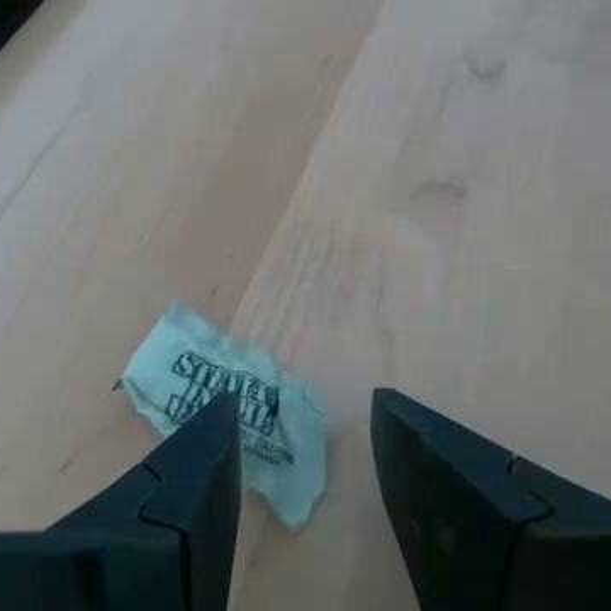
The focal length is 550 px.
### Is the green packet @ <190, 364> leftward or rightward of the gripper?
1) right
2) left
2) left

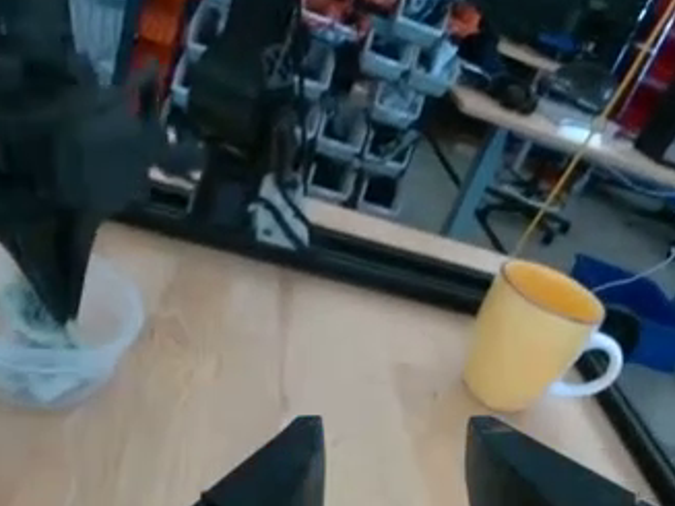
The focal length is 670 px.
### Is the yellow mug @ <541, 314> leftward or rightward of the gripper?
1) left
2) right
2) right

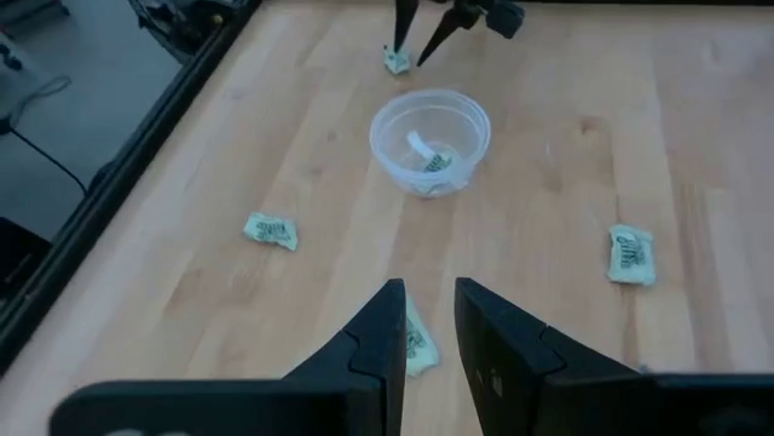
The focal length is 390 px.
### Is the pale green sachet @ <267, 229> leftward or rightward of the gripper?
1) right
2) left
2) left

